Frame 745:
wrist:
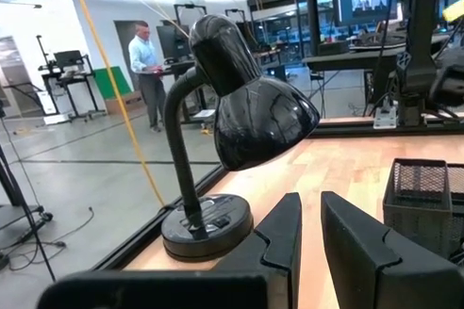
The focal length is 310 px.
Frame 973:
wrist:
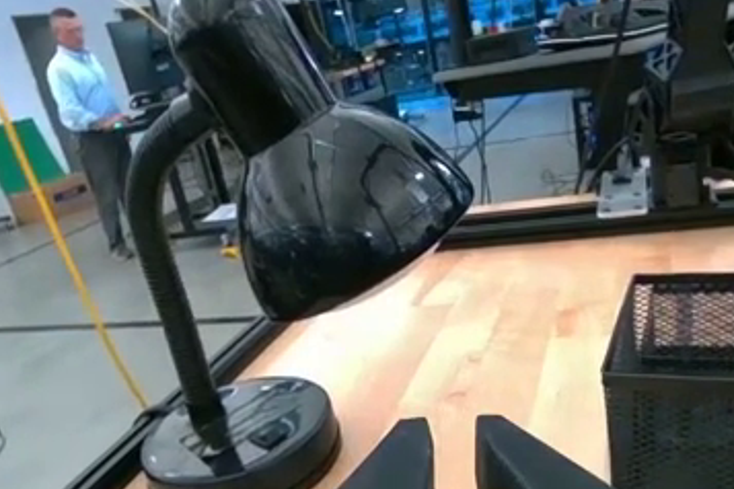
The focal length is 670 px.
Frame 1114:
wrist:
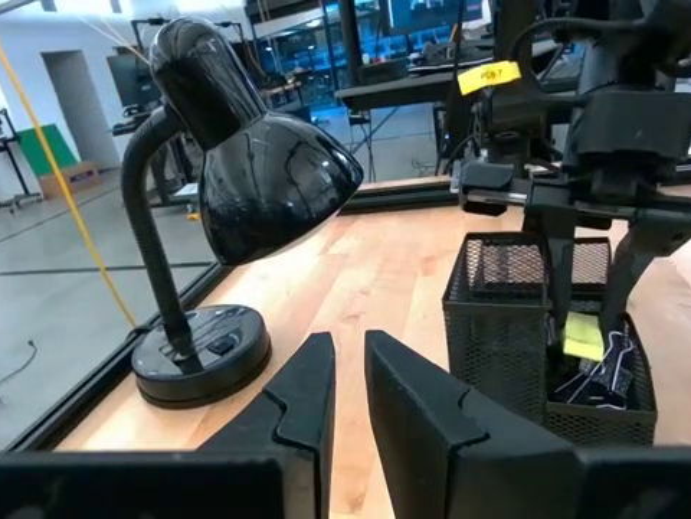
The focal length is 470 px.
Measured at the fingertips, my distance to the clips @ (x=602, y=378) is 239mm.
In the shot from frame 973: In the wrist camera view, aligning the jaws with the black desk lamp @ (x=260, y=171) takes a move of 70mm left and 14mm up.
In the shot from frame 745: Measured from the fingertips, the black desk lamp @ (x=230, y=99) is 235mm away.
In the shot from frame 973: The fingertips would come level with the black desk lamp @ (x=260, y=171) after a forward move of 229mm.
